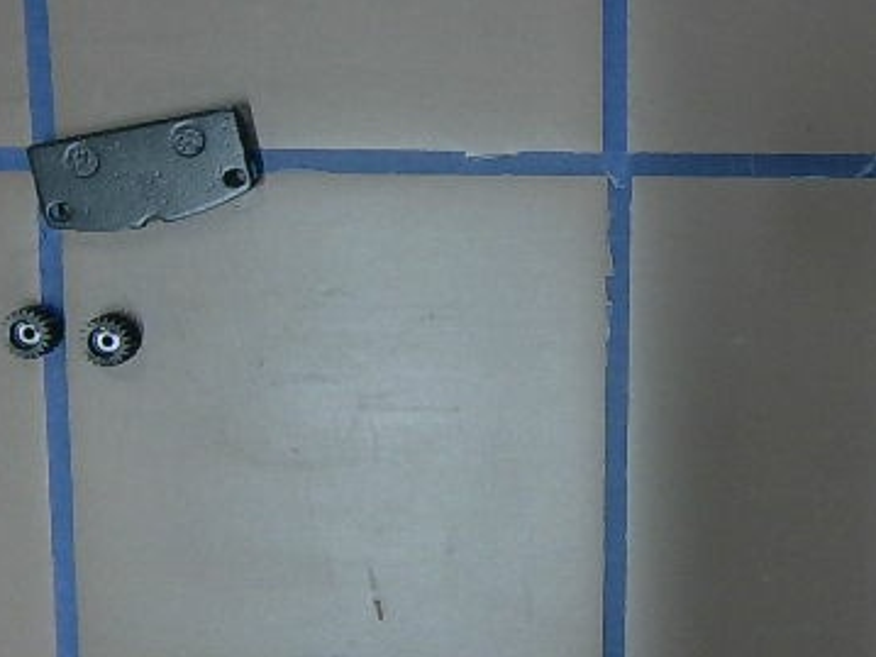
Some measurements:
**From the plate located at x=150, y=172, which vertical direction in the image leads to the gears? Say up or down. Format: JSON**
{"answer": "down"}

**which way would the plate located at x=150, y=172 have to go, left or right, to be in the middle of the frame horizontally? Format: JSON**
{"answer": "right"}

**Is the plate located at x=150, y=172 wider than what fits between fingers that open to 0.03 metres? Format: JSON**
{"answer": true}

